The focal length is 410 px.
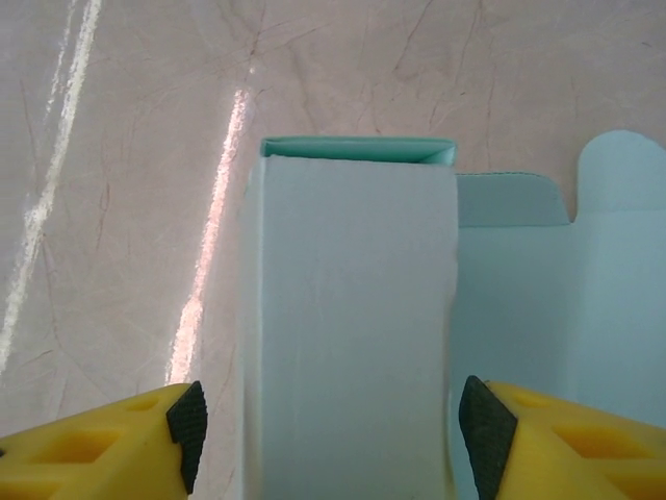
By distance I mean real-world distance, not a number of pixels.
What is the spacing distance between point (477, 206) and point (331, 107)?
78mm

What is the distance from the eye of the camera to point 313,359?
7.3 centimetres

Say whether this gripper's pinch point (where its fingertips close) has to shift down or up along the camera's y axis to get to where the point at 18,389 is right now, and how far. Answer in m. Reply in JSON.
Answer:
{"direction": "down", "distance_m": 0.035}

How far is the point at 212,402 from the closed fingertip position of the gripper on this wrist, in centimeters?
11.7

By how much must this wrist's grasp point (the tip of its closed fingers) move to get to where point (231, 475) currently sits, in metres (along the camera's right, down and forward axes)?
(-0.046, 0.068, 0.094)

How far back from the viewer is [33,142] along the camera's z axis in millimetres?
209

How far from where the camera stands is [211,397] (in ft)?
0.622

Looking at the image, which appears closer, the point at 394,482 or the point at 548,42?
the point at 394,482

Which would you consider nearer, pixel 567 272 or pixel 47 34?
pixel 567 272

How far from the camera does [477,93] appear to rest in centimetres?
17.4

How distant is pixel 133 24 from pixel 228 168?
9.0 cm

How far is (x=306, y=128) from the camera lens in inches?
7.32

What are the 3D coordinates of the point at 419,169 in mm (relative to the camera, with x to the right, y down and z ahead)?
(18, -16, 80)

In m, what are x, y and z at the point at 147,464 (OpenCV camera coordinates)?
(-0.030, 0.035, 0.066)

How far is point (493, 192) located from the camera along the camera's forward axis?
0.565ft

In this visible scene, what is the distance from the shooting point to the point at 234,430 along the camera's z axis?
0.615ft

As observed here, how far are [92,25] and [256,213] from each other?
20.0cm

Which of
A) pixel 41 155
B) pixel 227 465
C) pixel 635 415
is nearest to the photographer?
pixel 635 415

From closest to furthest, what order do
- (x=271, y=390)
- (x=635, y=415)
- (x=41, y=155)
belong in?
1. (x=271, y=390)
2. (x=635, y=415)
3. (x=41, y=155)

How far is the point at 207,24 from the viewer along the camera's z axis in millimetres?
195

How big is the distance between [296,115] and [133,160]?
0.274 ft

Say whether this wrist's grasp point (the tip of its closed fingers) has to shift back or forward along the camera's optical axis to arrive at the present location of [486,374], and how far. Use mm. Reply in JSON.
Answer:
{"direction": "forward", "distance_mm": 78}

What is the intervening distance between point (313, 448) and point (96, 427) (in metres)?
0.038

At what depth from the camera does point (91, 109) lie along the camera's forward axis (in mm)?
204

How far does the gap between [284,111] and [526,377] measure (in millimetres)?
156

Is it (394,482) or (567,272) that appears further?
(567,272)

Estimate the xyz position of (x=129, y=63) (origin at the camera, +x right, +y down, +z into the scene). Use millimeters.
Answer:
(-99, -94, 202)
